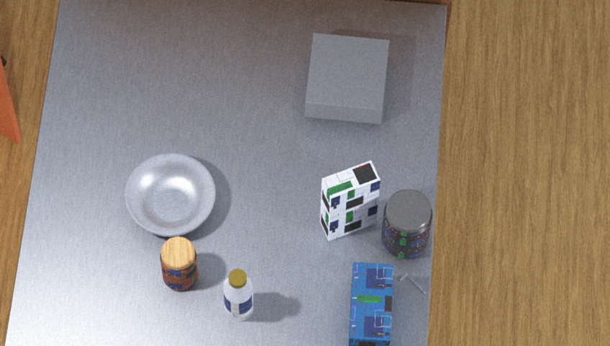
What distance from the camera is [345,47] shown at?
347.4 cm

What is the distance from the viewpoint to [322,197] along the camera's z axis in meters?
3.284

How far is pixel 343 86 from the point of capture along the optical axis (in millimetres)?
3440

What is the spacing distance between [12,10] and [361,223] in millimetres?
1469

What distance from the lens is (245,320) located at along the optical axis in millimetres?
3303

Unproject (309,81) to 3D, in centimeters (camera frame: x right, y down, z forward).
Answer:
(0.8, -15.9, 344.3)

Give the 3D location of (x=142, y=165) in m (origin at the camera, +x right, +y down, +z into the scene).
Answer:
(-0.280, -0.013, 3.376)

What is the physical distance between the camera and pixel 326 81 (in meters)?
3.444

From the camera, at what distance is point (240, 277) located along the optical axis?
319.5 centimetres

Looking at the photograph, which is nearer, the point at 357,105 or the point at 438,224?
the point at 357,105

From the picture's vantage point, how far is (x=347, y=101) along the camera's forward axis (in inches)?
134.93

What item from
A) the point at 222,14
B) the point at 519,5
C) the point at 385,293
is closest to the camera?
the point at 385,293

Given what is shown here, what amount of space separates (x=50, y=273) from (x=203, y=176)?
1.013 feet

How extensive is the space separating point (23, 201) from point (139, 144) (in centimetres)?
93.1

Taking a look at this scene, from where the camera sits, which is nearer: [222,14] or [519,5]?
[222,14]

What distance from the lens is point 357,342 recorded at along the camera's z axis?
3225 mm

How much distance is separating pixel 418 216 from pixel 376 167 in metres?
0.199

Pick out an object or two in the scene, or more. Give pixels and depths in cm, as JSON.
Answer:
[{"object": "box", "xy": [349, 200], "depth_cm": 325.5}]
